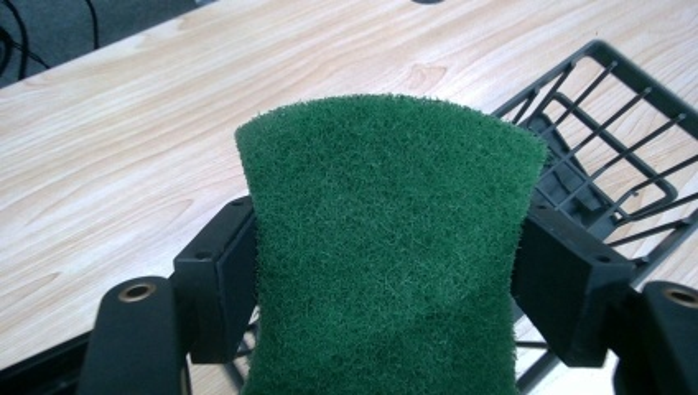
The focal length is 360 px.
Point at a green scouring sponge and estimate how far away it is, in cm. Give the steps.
Pixel: (387, 247)
Edges: (259, 244), (517, 244)
Size in the image = 517 - 259 = 258 px
True size ≈ 5.9 cm
Distance from the camera = focal length × true size / size in the image = 360 × 5.9 / 258 = 8.2 cm
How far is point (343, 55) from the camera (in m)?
0.31
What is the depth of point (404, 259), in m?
0.08
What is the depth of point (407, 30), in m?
0.32
